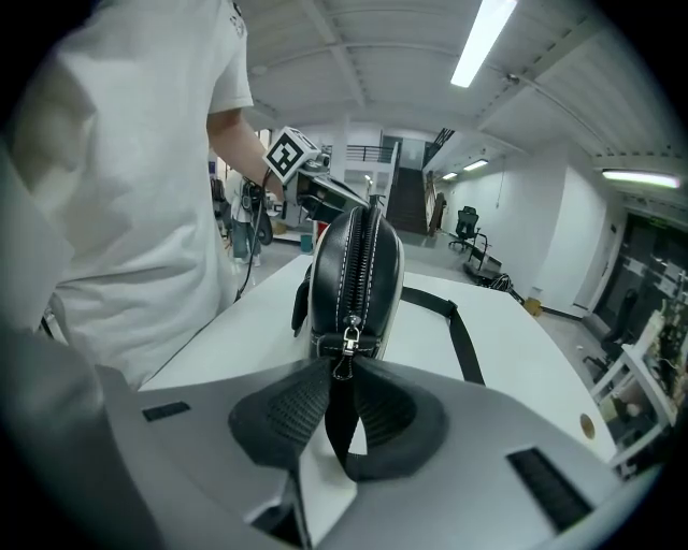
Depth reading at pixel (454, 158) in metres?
3.42
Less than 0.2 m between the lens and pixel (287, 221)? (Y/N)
N
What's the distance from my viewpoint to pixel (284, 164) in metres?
0.23
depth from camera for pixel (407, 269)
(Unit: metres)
2.72
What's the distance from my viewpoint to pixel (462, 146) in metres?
2.64
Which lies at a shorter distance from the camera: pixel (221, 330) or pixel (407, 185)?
pixel (221, 330)
